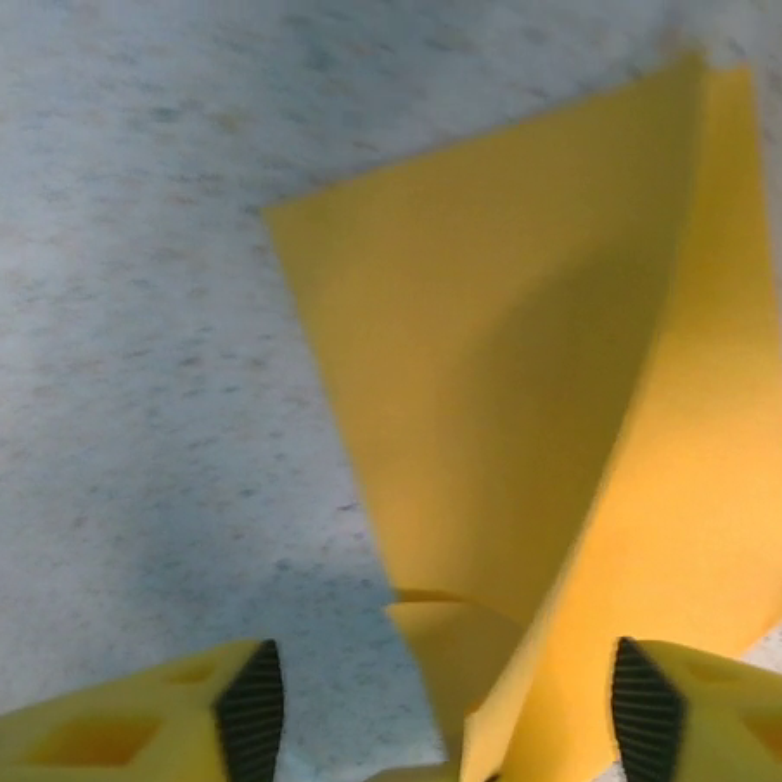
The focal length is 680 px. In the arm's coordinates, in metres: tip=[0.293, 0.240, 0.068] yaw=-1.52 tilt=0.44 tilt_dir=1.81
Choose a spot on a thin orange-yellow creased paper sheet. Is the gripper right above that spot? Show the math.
Thin orange-yellow creased paper sheet: pixel (537, 307)
Where the gripper would land: (567, 454)
Error right in the image: about -0.007 m
Error up in the image: about 0.030 m
Image right, in the arm's axes = (cos(yaw), sin(yaw)) = (cos(-1.52), sin(-1.52)) = (0.051, -0.999)
Image up, in the arm's axes = (-sin(yaw), cos(yaw)) = (0.999, 0.051)
Move = error right * image right + error up * image up = -0.007 * (0.051, -0.999) + 0.030 * (0.999, 0.051) = (0.030, 0.009) m
Goal = tip + move = (0.293, 0.240) + (0.030, 0.009) = (0.323, 0.249) m
Length of the move = sqrt(0.030^2 + 0.009^2) = 0.031 m
Lined up (within 0.02 m)? 0.031 >= 0.02, so no
